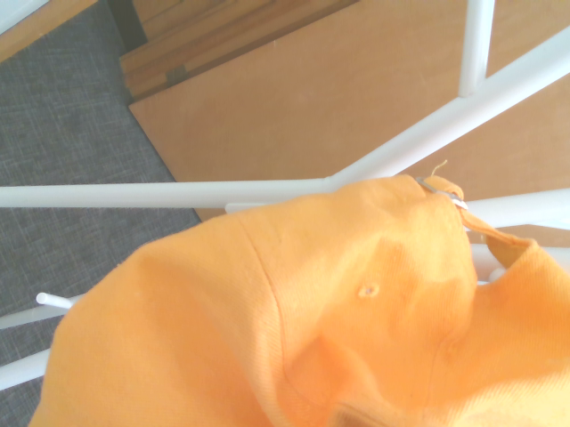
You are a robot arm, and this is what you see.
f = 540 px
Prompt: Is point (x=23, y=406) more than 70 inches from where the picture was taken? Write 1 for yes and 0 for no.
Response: 0

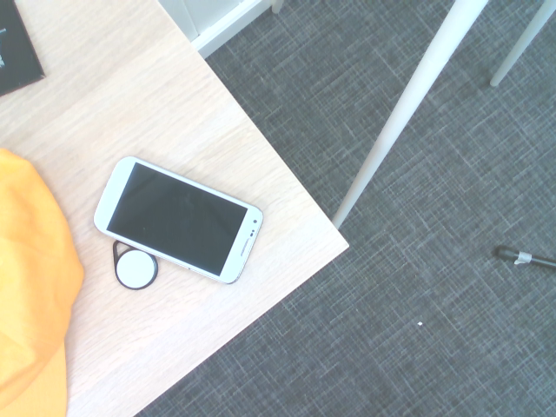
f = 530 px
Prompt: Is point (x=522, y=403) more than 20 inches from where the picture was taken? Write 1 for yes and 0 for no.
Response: 1

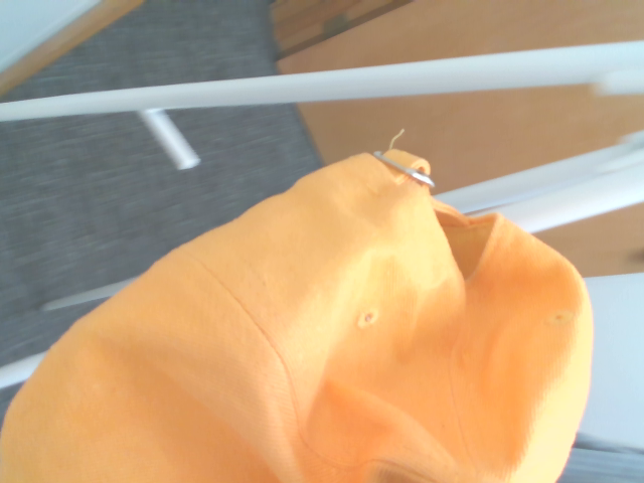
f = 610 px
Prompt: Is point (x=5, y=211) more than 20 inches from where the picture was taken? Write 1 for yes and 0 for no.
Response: 1

